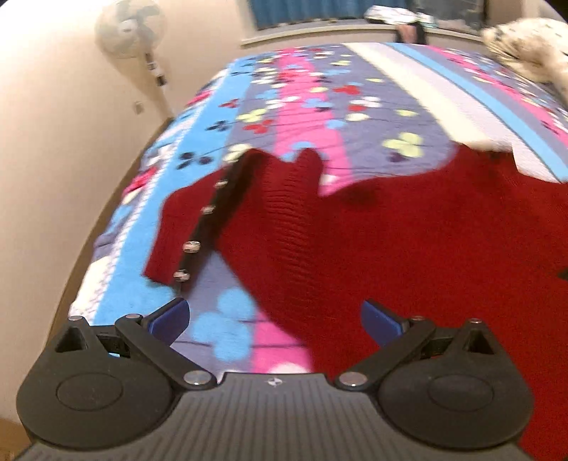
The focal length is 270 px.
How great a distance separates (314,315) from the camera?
0.704 feet

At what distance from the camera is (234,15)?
1237 millimetres

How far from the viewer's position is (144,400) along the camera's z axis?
4.7 centimetres

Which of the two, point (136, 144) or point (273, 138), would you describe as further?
point (136, 144)

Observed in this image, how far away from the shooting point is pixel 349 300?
21.5 centimetres

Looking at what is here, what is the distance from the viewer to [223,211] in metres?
0.301

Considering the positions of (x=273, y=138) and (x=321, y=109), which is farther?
(x=321, y=109)

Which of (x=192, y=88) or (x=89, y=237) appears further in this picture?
(x=192, y=88)

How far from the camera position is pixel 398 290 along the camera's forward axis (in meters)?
0.209

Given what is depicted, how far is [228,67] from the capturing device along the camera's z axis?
95.0 centimetres

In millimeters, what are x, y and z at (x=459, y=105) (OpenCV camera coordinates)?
(434, -312, 455)

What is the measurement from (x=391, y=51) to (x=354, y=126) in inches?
30.31

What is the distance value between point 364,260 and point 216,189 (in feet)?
0.605

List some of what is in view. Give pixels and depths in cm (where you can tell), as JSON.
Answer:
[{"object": "striped bedspread", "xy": [355, 106], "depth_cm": 49.7}, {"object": "red knitted cardigan", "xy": [408, 248], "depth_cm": 23.2}, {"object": "spotted cream pillow", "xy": [525, 53]}, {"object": "white pedestal fan", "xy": [130, 28]}]

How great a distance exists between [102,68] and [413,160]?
1.713m

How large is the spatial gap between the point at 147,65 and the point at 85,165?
0.796 metres

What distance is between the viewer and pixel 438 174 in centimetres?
27.5

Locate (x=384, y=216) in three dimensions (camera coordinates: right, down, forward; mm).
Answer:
(112, -21, 258)
